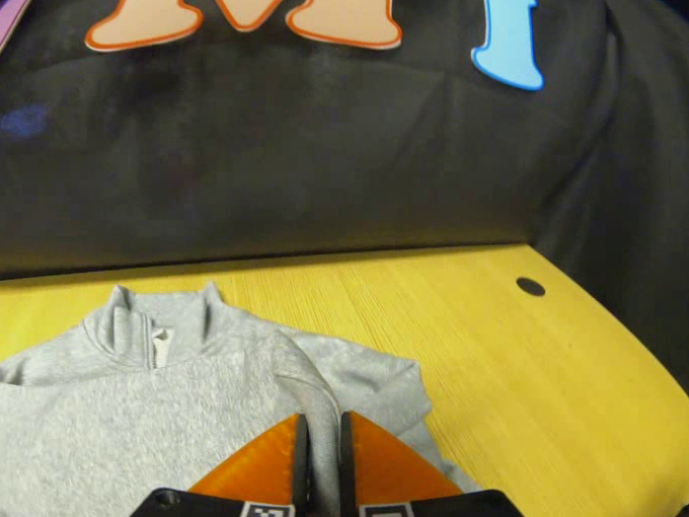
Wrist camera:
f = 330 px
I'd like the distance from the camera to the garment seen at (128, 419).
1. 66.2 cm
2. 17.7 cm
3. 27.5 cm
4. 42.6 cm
2
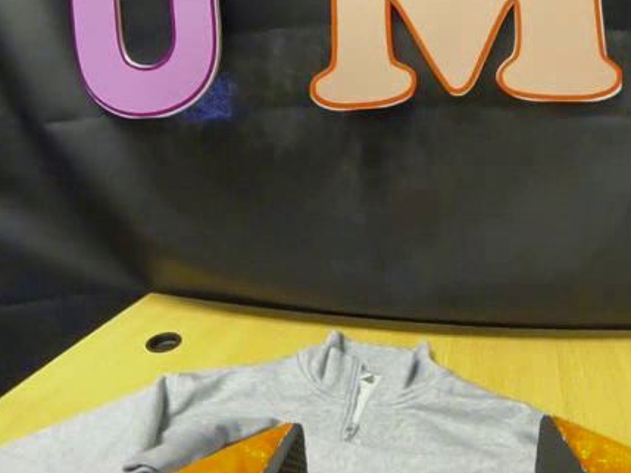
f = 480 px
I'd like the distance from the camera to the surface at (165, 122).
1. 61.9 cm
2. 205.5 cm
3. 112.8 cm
1
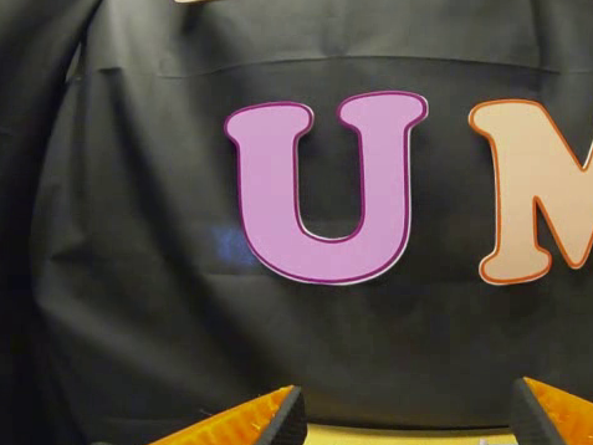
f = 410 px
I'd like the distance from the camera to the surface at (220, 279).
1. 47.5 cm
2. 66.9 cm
2
